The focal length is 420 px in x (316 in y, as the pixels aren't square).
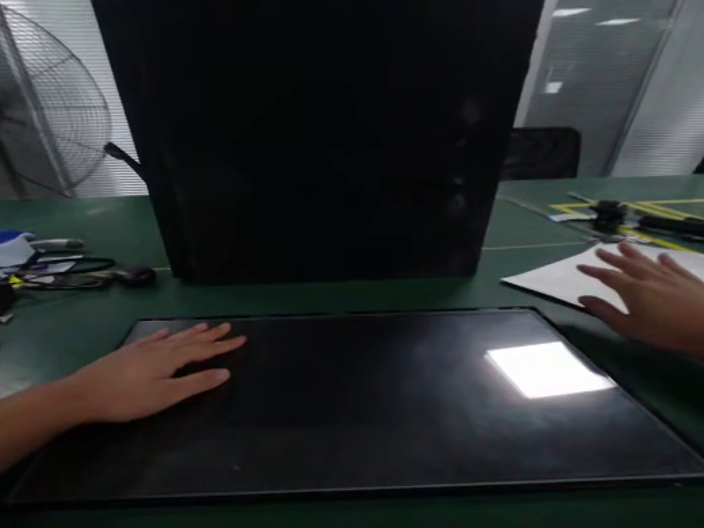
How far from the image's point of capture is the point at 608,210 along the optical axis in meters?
0.873

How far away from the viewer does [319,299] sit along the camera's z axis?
522 millimetres

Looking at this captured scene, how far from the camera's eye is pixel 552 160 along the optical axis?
6.988 ft

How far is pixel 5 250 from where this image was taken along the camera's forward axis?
23.95 inches

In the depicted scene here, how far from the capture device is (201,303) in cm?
50.6

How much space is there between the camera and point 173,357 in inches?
13.63

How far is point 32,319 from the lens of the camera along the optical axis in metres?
0.483

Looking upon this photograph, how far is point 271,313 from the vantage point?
0.491 meters

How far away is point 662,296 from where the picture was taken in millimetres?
420
